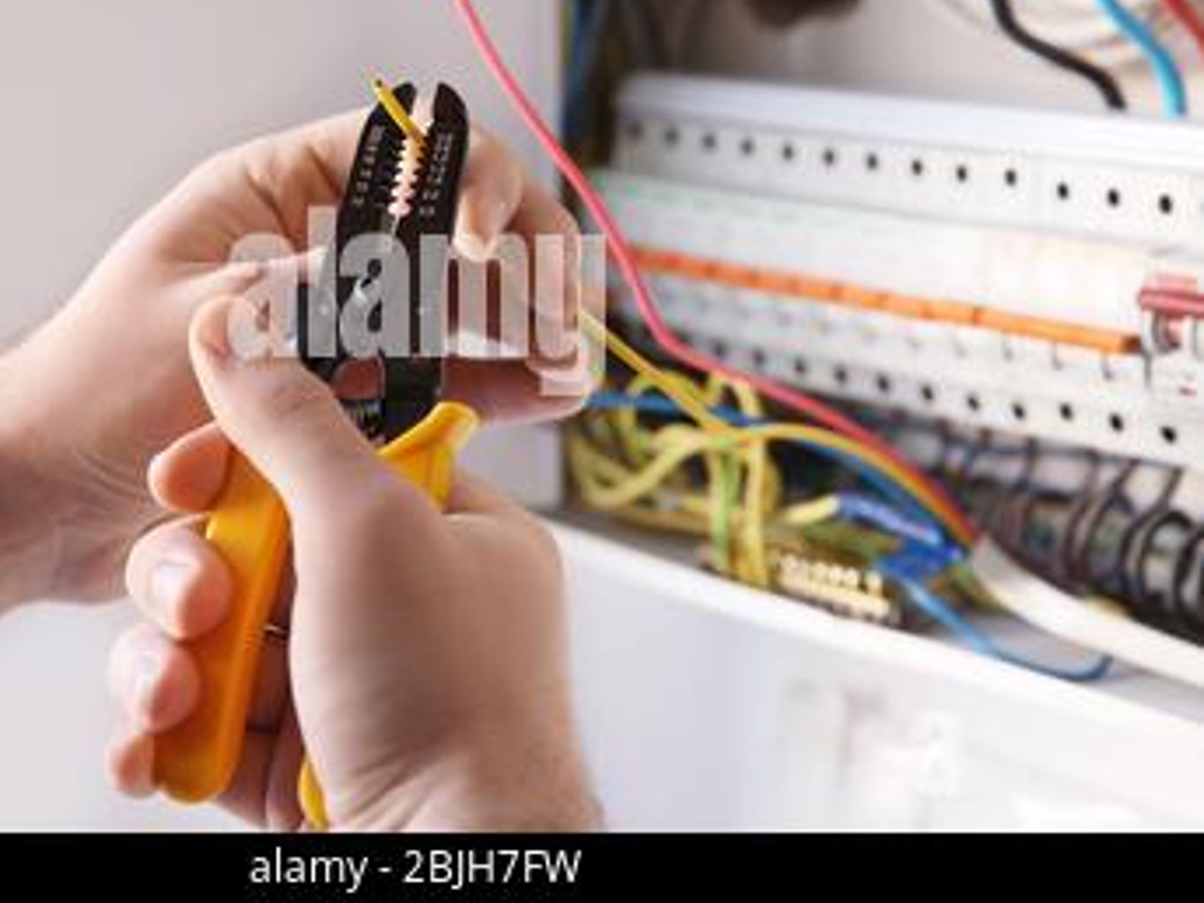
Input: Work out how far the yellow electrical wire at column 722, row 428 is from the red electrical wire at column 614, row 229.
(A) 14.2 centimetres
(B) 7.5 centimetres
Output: B
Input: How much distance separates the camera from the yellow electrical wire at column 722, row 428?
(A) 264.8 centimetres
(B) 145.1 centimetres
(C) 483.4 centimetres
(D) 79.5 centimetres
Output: D
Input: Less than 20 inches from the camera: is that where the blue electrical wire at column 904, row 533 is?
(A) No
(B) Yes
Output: A
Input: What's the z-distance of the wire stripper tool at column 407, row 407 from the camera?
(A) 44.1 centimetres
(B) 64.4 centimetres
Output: B
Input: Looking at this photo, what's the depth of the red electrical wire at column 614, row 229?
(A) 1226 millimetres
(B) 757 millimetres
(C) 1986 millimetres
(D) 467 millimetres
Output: B
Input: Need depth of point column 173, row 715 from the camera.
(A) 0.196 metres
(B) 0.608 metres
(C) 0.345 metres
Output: B
